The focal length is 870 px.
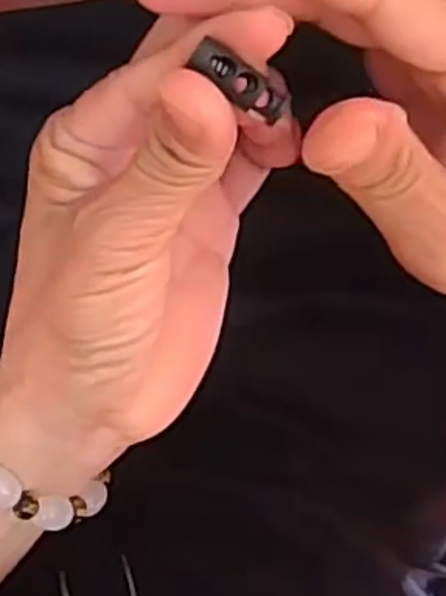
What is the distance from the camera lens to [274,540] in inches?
15.21

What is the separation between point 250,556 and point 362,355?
12.0cm

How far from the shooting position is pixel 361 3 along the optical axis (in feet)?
0.669

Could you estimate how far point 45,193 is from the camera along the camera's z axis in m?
0.239

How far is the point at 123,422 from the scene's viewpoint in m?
0.250

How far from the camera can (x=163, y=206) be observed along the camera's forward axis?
213mm

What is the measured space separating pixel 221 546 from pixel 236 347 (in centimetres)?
8.9

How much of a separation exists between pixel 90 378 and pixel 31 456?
36 millimetres

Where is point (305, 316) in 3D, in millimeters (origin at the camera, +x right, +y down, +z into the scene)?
(38, 8, 421)

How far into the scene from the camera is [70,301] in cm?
22.2

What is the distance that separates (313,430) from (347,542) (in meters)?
0.052

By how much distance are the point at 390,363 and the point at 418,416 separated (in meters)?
0.031

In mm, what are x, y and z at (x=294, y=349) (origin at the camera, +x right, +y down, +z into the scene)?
(32, 23, 419)

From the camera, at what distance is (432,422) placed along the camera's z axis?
453 millimetres

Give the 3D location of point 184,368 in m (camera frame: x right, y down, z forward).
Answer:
(-0.012, 0.021, 0.267)

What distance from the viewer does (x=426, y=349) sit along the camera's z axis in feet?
1.455

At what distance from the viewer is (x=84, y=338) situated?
225mm

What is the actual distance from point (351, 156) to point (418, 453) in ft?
0.906

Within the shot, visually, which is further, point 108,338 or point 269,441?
point 269,441
